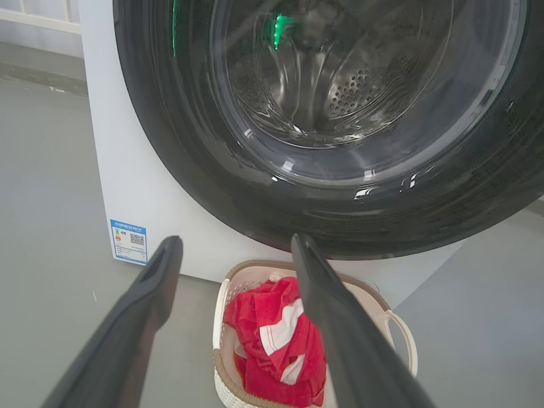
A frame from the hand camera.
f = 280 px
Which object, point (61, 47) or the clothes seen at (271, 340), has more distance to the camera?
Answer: point (61, 47)
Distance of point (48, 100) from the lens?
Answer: 95 centimetres
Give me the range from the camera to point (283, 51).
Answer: 34 centimetres
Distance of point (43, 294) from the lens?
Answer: 46 centimetres
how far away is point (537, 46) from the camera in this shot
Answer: 26 centimetres
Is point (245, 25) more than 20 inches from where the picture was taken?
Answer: no
